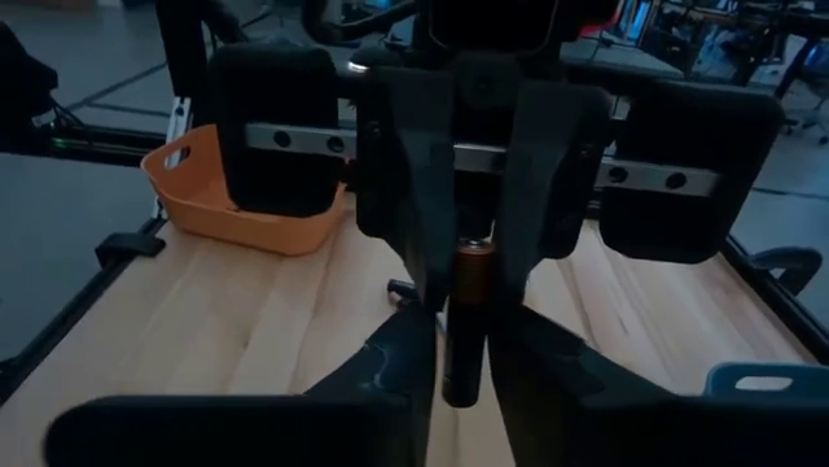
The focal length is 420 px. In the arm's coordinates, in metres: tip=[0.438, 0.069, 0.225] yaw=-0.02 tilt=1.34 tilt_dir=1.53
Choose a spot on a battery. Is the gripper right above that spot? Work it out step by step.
Battery: at (465, 305)
Where the gripper would land: (458, 307)
Offset right in the picture ≈ -0.001 m
Offset up in the picture ≈ -0.008 m
Picture right, in the arm's axes = (cos(yaw), sin(yaw)) = (cos(-0.02), sin(-0.02)) = (1.000, -0.020)
Picture up, in the arm's axes = (-sin(yaw), cos(yaw)) = (0.020, 1.000)
Move = offset right * picture right + offset up * picture up = -0.001 * (1.000, -0.020) + (-0.008) * (0.020, 1.000) = (-0.001, -0.008) m
Target = tip + move = (0.438, 0.069) + (-0.001, -0.008) = (0.437, 0.061) m
Length of the move = sqrt((-0.001)^2 + (-0.008)^2) = 0.008 m
Lined up (within 0.02 m)? 0.008 < 0.02, so yes
